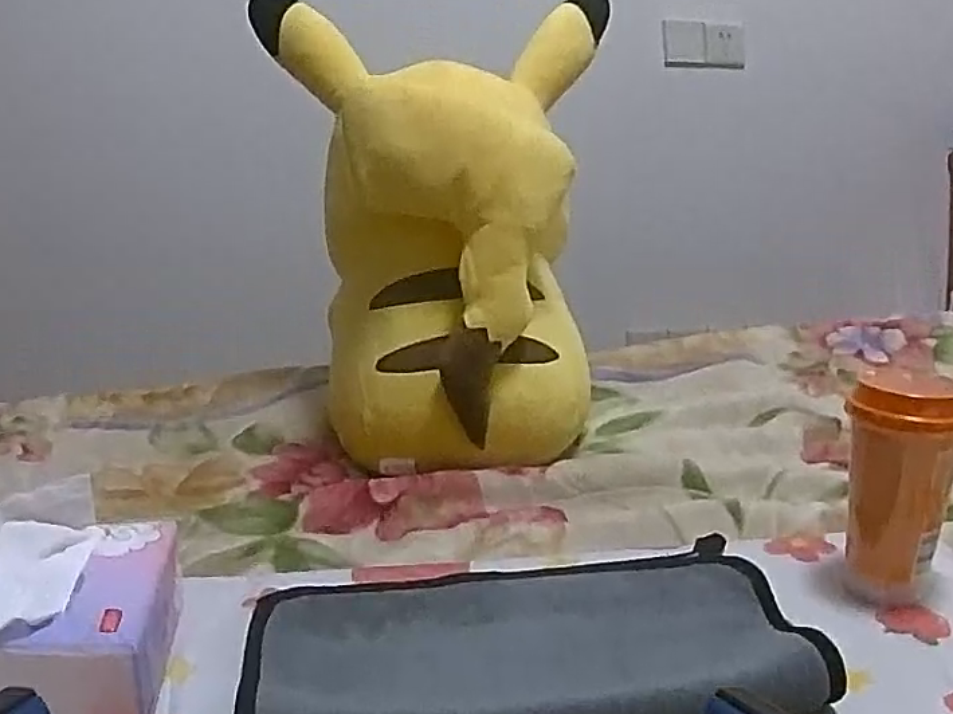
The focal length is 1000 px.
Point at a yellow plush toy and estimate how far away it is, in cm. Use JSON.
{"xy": [458, 357], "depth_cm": 80.1}
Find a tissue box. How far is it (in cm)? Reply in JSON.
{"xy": [93, 660], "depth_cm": 45.7}
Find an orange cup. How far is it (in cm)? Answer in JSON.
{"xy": [913, 418], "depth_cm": 51.8}
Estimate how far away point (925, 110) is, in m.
1.792
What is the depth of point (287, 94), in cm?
171.5
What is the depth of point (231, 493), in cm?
85.7
